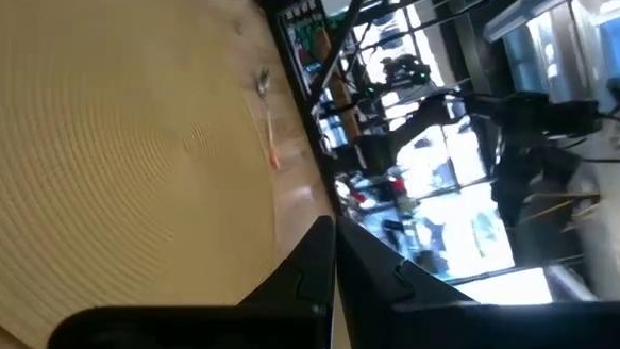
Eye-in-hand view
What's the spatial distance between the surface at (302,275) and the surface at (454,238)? 4.660 m.
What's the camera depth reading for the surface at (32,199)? 0.170 m.
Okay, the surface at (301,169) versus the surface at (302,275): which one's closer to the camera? The surface at (302,275).
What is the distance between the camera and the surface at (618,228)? 3.439 m.
